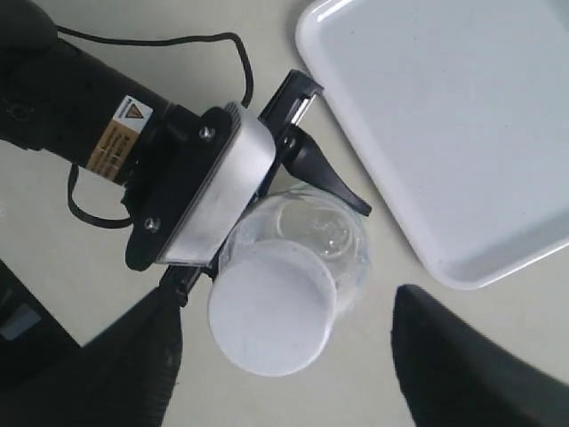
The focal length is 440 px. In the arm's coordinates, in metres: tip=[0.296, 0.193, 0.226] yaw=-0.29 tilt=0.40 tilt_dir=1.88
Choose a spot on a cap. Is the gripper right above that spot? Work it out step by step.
Cap: pixel (270, 307)
Where the gripper would land: (297, 307)
Gap right in the picture ≈ -0.008 m
Gap up in the picture ≈ 0.000 m
Picture right, in the arm's axes = (cos(yaw), sin(yaw)) = (cos(-0.29), sin(-0.29)) = (0.958, -0.286)
Picture up, in the arm's axes = (-sin(yaw), cos(yaw)) = (0.286, 0.958)
Move = gap right * picture right + gap up * picture up = -0.008 * (0.958, -0.286) + 0.000 * (0.286, 0.958) = (-0.008, 0.002) m
Goal = tip + move = (0.296, 0.193) + (-0.008, 0.002) = (0.288, 0.195) m
Length of the move = sqrt((-0.008)^2 + 0.002^2) = 0.008 m
Lined up (within 0.02 m)? 0.008 < 0.02, so yes
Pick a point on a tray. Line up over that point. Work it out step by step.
Tray: pixel (445, 116)
Where the gripper would land: (297, 307)
Gap right in the picture ≈ 0.072 m
Gap up in the picture ≈ 0.094 m
Picture right, in the arm's axes = (cos(yaw), sin(yaw)) = (cos(-0.29), sin(-0.29)) = (0.958, -0.286)
Picture up, in the arm's axes = (-sin(yaw), cos(yaw)) = (0.286, 0.958)
Move = gap right * picture right + gap up * picture up = 0.072 * (0.958, -0.286) + 0.094 * (0.286, 0.958) = (0.096, 0.069) m
Goal = tip + move = (0.296, 0.193) + (0.096, 0.069) = (0.392, 0.262) m
Length of the move = sqrt(0.096^2 + 0.069^2) = 0.118 m
Lined up before the move (within 0.02 m)? 0.118 >= 0.02, so no
